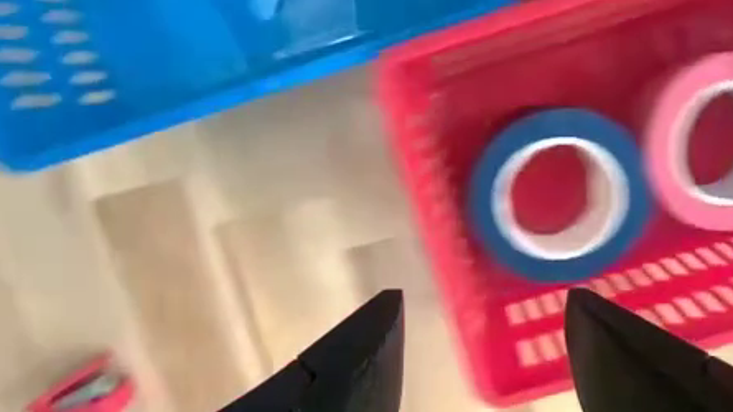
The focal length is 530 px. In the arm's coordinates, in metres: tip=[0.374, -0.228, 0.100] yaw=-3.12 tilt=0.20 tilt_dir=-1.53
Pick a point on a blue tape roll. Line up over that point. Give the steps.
Blue tape roll: at (575, 127)
Where the gripper would land: (472, 234)
Offset right in the image ≈ 0.034 m
Offset up in the image ≈ 0.037 m
Image right, in the arm's axes = (cos(yaw), sin(yaw)) = (cos(-3.12), sin(-3.12)) = (-1.000, -0.022)
Image up, in the arm's axes = (-sin(yaw), cos(yaw)) = (0.022, -1.000)
Move = offset right · image right + offset up · image up = 0.034 · (-1.000, -0.022) + 0.037 · (0.022, -1.000) = (-0.033, -0.038) m
Goal = tip + move = (0.374, -0.228) + (-0.033, -0.038) = (0.341, -0.266) m
Length of the move = √((-0.033)² + (-0.038)²) = 0.050 m
Lined up before the move (within 0.02 m)? 0.050 ≥ 0.02, so no
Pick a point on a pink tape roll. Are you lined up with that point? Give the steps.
Pink tape roll: at (730, 203)
Where the gripper would land: (472, 234)
Offset right in the image ≈ 0.088 m
Offset up in the image ≈ 0.012 m
Image right, in the arm's axes = (cos(yaw), sin(yaw)) = (cos(-3.12), sin(-3.12)) = (-1.000, -0.022)
Image up, in the arm's axes = (-sin(yaw), cos(yaw)) = (0.022, -1.000)
Move = offset right · image right + offset up · image up = 0.088 · (-1.000, -0.022) + 0.012 · (0.022, -1.000) = (-0.088, -0.014) m
Goal = tip + move = (0.374, -0.228) + (-0.088, -0.014) = (0.286, -0.242) m
Length of the move = √((-0.088)² + (-0.014)²) = 0.089 m
Lined up (within 0.02 m)? 0.089 ≥ 0.02, so no
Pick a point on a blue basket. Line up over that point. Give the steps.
Blue basket: at (114, 27)
Where the gripper would land: (472, 234)
Offset right in the image ≈ -0.130 m
Offset up in the image ≈ 0.073 m
Image right, in the arm's axes = (cos(yaw), sin(yaw)) = (cos(-3.12), sin(-3.12)) = (-1.000, -0.022)
Image up, in the arm's axes = (-sin(yaw), cos(yaw)) = (0.022, -1.000)
Move = offset right · image right + offset up · image up = -0.130 · (-1.000, -0.022) + 0.073 · (0.022, -1.000) = (0.132, -0.070) m
Goal = tip + move = (0.374, -0.228) + (0.132, -0.070) = (0.506, -0.298) m
Length of the move = √(0.132² + (-0.070)²) = 0.149 m
Lined up before the move (within 0.02 m)? 0.149 ≥ 0.02, so no
